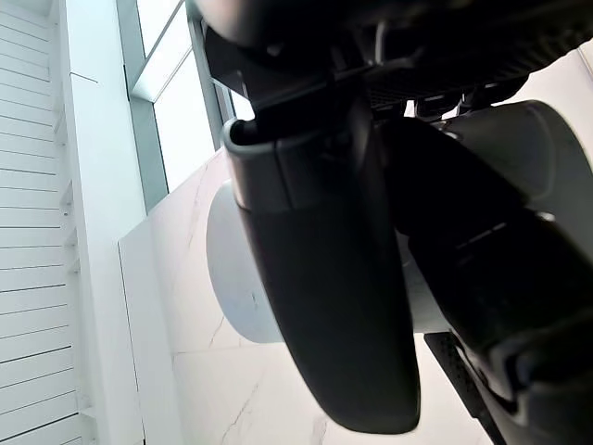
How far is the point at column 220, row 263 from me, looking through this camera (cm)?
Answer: About 11.9 centimetres from the camera.
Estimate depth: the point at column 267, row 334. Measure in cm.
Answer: That's 11.6 centimetres.
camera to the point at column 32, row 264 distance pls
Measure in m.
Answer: Depth: 1.481 metres.
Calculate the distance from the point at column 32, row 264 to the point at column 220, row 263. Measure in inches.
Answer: Roughly 77.6 inches in a straight line.
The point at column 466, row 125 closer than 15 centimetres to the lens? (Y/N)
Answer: Y
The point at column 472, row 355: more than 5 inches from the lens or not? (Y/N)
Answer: N
